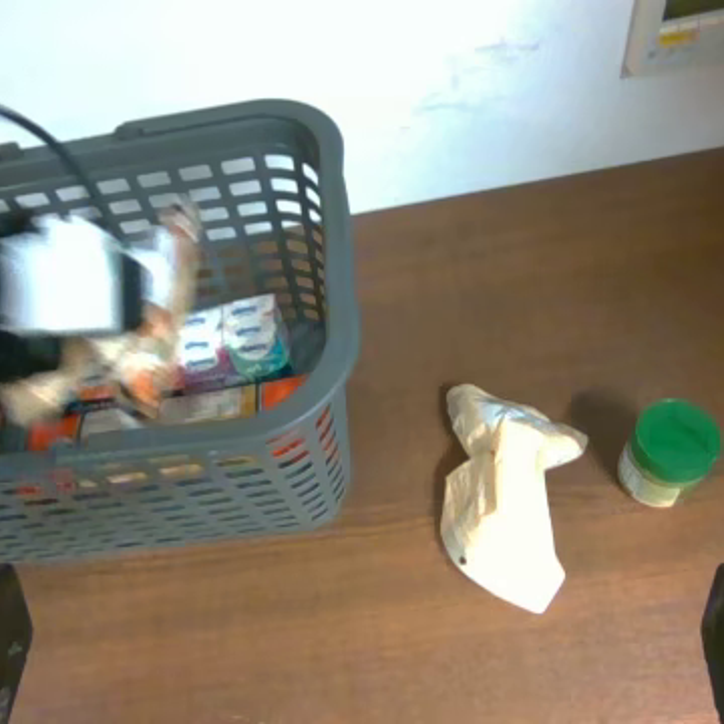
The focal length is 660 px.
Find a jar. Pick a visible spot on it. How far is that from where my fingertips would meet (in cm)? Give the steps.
Where the fingertips would meet: at (370, 599), depth ≈ 9.5 cm
Jar: at (674, 443), depth ≈ 52.4 cm
Ahead = object depth - fingertip depth = 52.4 - 9.5 = 42.9 cm
Right of the fingertips ≈ 24.4 cm
Down from the fingertips ≈ 3.2 cm
Total distance = √(ahead² + right² + down²) = √(42.9² + 24.4² + 3.2²) = 49.5 cm
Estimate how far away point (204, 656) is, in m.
0.56
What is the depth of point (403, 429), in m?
0.66
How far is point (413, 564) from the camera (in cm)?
57.9
